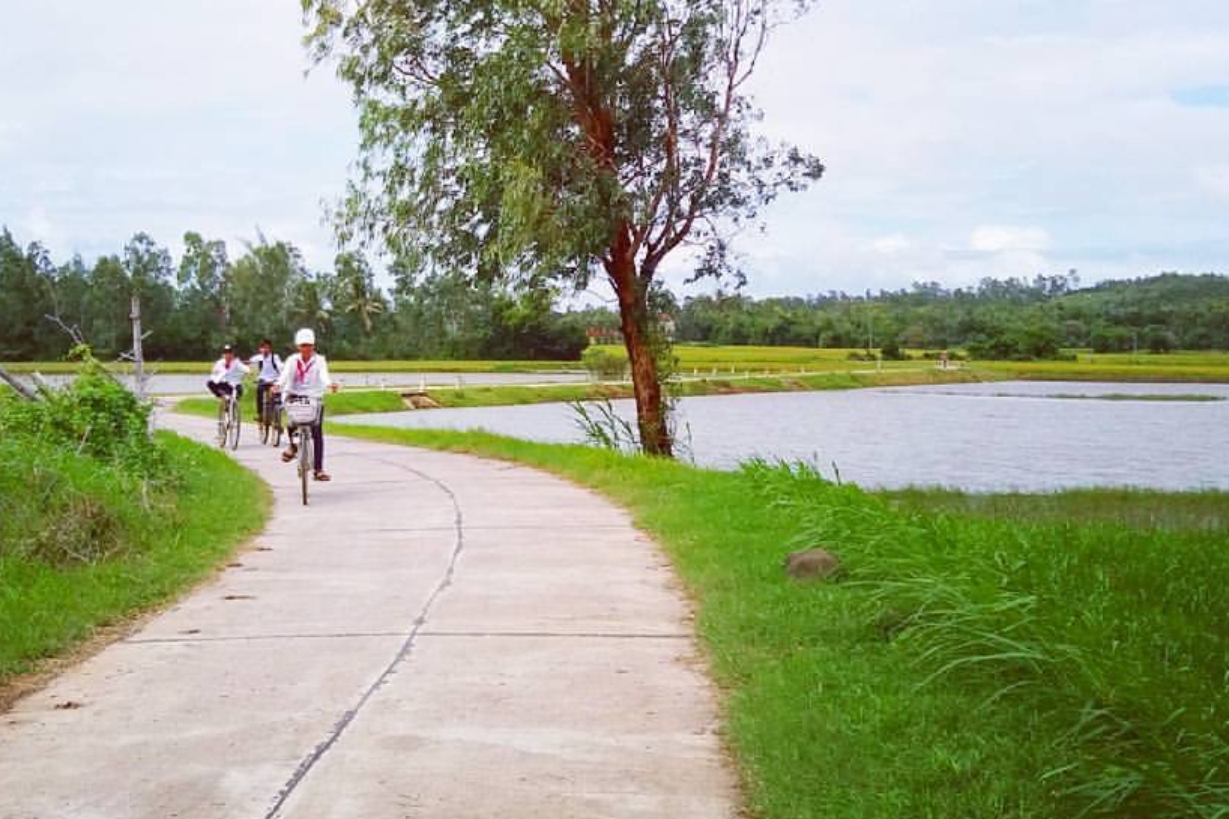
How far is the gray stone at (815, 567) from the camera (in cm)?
978.1
